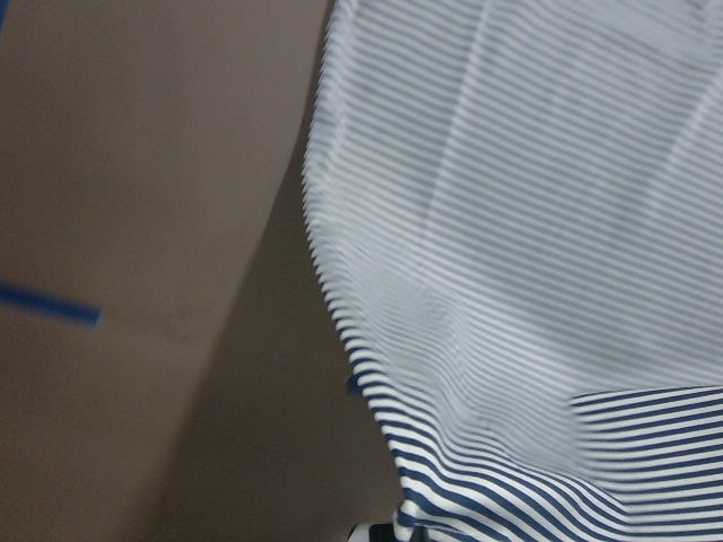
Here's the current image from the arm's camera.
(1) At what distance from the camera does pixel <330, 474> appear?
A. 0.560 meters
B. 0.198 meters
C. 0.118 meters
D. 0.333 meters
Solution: D
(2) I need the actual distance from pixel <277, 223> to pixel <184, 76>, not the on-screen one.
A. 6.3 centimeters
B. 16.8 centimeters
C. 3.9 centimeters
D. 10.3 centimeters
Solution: D
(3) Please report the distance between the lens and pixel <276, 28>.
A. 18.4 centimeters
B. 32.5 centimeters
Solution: B
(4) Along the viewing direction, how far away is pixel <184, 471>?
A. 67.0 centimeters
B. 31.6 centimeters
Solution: B
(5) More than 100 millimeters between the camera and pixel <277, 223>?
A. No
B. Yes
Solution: B
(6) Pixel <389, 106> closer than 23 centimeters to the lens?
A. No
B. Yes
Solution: A
